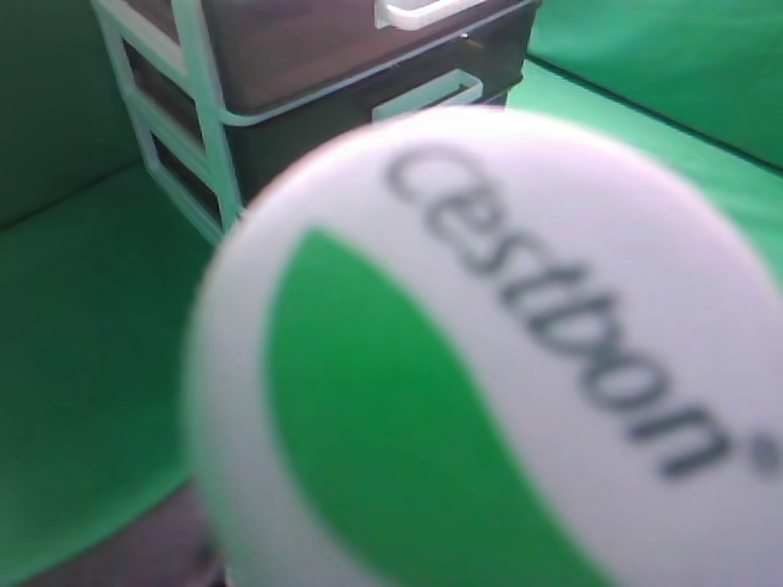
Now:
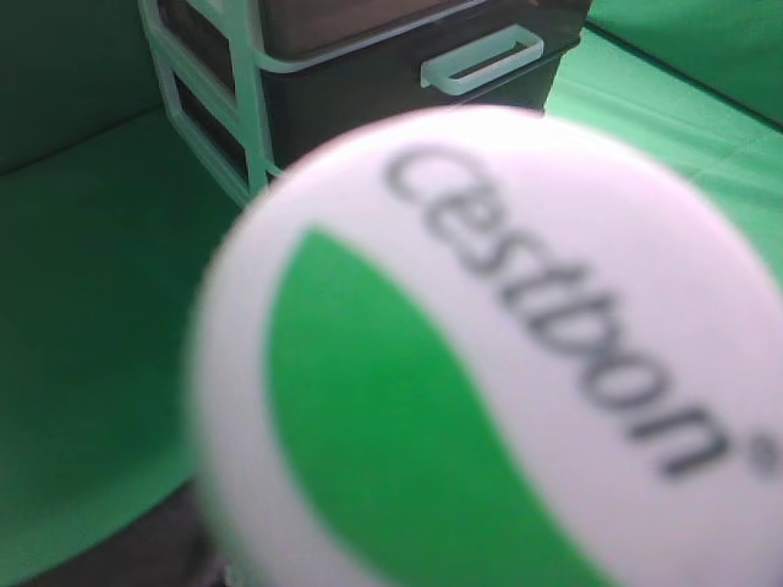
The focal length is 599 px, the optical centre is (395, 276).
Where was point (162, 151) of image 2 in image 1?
[142, 201]
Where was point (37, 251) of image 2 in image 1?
[28, 302]
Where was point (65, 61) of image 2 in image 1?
[48, 125]
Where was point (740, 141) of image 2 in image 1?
[683, 157]
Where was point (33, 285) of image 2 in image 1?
[25, 334]
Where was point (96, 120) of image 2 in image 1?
[79, 177]
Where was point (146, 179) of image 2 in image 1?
[128, 228]
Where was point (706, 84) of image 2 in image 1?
[648, 108]
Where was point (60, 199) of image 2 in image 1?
[48, 253]
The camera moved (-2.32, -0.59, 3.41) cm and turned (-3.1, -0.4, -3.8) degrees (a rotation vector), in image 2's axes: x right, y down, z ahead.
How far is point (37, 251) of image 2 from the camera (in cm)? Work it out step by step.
In image 1: (28, 302)
Lens distortion: small
Corrected for the turn = (28, 302) rotated by (3.1, 0.4, 3.8) degrees = (34, 245)
Parallax in y = 245 - 251 = -6 px, too small to triangulate
Depth ≈ 45.9 cm
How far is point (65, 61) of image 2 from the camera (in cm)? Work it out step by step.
In image 1: (48, 125)
Lens distortion: small
Corrected for the turn = (48, 125) rotated by (3.1, 0.4, 3.8) degrees = (60, 68)
Parallax in y = 68 - 61 = 7 px, too small to triangulate
Depth ≈ 50.5 cm
